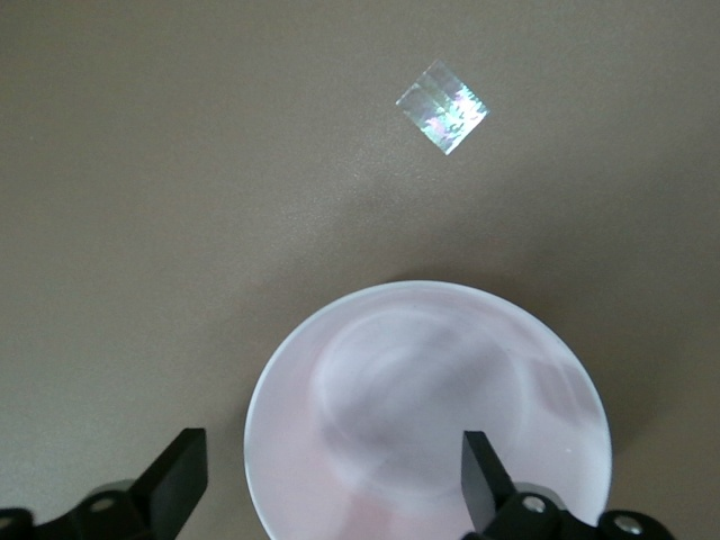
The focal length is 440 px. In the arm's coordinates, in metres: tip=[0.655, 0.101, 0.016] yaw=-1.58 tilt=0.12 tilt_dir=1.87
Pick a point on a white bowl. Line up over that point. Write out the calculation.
White bowl: pixel (368, 396)
Where the gripper would land: (344, 415)
Offset right in the picture ~ 0.010 m
Offset up in the picture ~ 0.008 m
Picture right, in the arm's axes = (cos(yaw), sin(yaw)) = (cos(-1.58), sin(-1.58)) = (-0.009, -1.000)
Picture up, in the arm's axes = (-sin(yaw), cos(yaw)) = (1.000, -0.009)
Move = offset right * picture right + offset up * picture up = 0.010 * (-0.009, -1.000) + 0.008 * (1.000, -0.009) = (0.008, -0.010) m
Goal = tip + move = (0.655, 0.101) + (0.008, -0.010) = (0.663, 0.091) m
Distance to move = sqrt(0.008**2 + (-0.010)**2) = 0.013 m
Lined up before the move (within 0.02 m)? 0.013 < 0.02, so yes
